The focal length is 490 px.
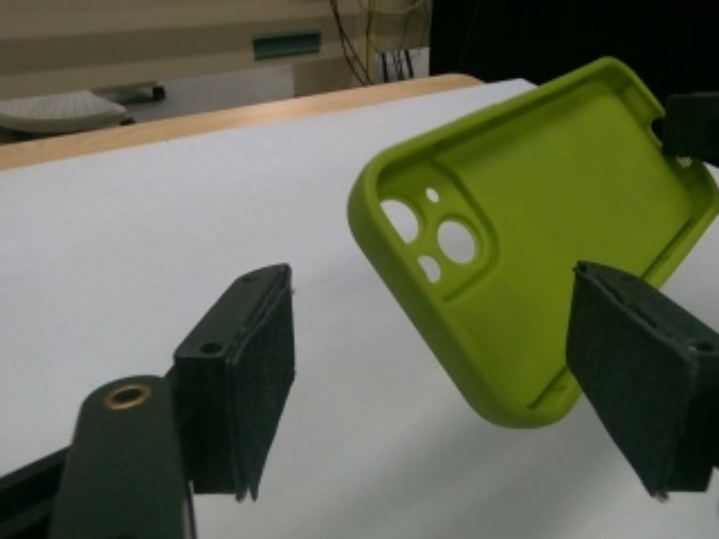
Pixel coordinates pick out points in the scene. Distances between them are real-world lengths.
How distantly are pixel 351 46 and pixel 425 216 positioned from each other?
5.083 feet

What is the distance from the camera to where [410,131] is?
1.435 ft

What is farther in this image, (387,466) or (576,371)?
(387,466)

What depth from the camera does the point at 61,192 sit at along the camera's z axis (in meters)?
0.34

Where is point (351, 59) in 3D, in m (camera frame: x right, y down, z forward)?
(-0.023, -0.669, 1.551)

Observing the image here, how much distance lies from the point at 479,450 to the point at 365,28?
1.54m

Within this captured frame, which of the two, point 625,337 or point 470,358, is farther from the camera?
point 470,358

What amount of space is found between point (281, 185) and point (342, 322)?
14.5 centimetres

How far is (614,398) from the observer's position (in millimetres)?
82

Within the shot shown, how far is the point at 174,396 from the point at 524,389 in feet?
0.29

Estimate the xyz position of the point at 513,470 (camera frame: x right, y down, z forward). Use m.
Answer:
(0.063, 0.082, 0.194)

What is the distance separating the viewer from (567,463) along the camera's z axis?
0.646ft

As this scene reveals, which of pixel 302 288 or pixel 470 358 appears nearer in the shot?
pixel 470 358

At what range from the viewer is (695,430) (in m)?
0.07

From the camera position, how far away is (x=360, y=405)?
0.22 meters

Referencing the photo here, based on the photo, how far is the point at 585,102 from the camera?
18.0 centimetres

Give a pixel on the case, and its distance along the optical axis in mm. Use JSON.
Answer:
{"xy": [535, 225], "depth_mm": 149}

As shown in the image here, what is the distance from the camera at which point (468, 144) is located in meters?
0.15
